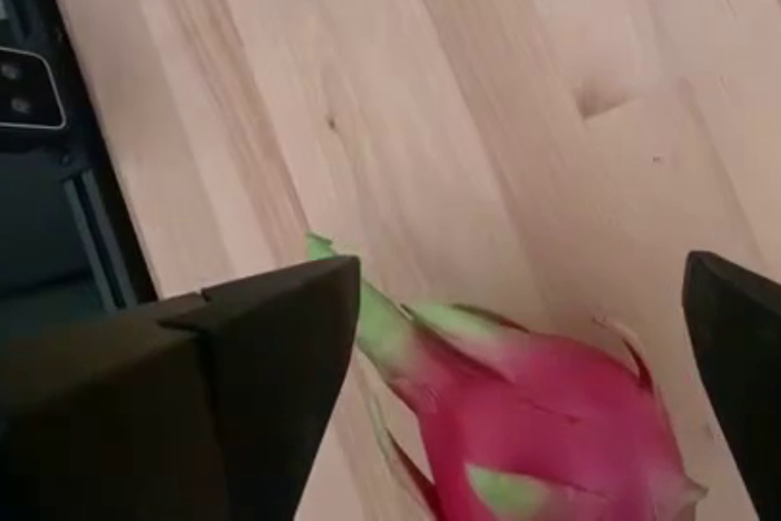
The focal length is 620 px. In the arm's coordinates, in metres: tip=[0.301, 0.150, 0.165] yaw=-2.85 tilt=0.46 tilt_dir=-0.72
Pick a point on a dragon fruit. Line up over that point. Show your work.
Dragon fruit: pixel (542, 422)
Spot straight below the gripper: (591, 228)
Gap right in the picture ≈ -0.011 m
Gap up in the picture ≈ -0.060 m
Picture right, in the arm's axes = (cos(yaw), sin(yaw)) = (cos(-2.85), sin(-2.85)) = (-0.958, -0.287)
Picture up, in the arm's axes = (-sin(yaw), cos(yaw)) = (0.287, -0.958)
Move = gap right · picture right + gap up · picture up = -0.011 · (-0.958, -0.287) + (-0.060) · (0.287, -0.958) = (-0.007, 0.061) m
New position = tip + move = (0.301, 0.150) + (-0.007, 0.061) = (0.294, 0.211) m
Distance to move = √((-0.007)² + 0.061²) = 0.061 m
Already lined up (within 0.02 m)? 0.061 ≥ 0.02, so no
